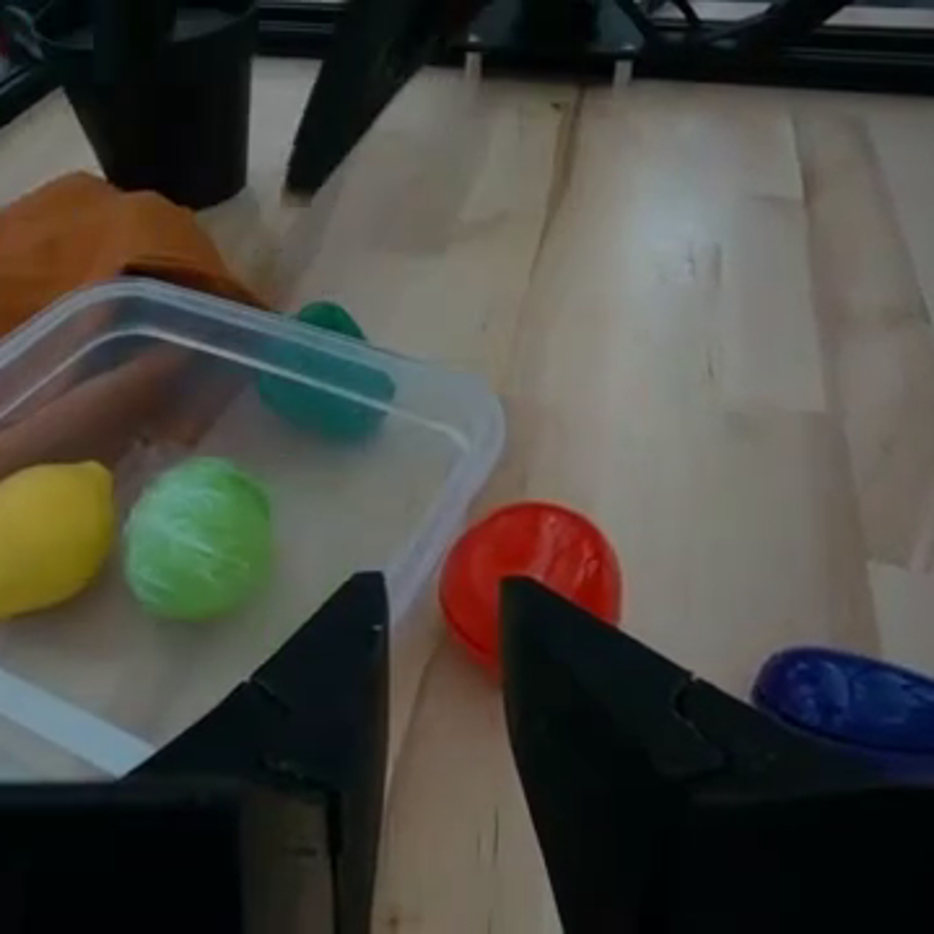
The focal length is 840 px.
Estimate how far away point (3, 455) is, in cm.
28.5
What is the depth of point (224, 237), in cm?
46.4
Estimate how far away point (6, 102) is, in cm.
59.5
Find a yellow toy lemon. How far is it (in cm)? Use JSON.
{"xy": [42, 520], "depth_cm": 26.5}
